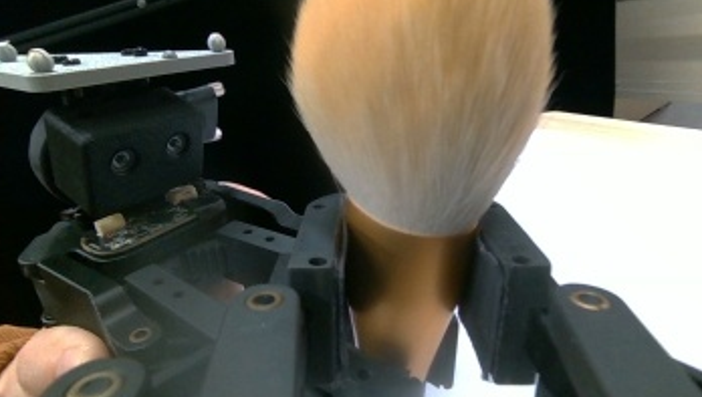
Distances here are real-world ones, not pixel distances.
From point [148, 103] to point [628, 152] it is 0.447 metres.
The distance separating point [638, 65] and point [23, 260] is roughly 1.752 metres.
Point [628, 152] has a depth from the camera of 0.430 metres.
